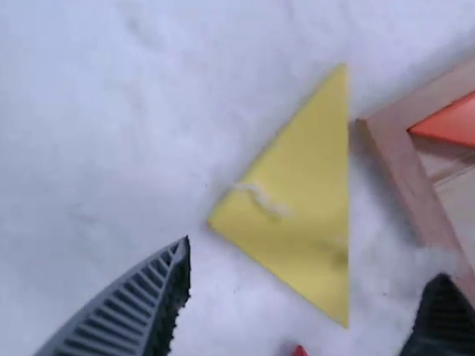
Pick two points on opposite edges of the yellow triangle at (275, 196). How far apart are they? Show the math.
Actual span ~ 4.0 cm
Opposite edges: (223, 196), (349, 196)
Span in the image = 349 - 223 = 126 px
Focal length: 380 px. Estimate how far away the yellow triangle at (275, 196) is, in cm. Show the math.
Depth = focal length * actual span / span in the image = 380 * 4.0 / 126 = 12.1 cm
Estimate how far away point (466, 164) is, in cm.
11.9
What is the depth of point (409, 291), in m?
0.140
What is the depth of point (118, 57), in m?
0.119
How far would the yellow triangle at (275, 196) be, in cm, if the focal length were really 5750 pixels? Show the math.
Depth = focal length * actual span / span in the image = 5750 * 4.0 / 126 = 182.5 cm
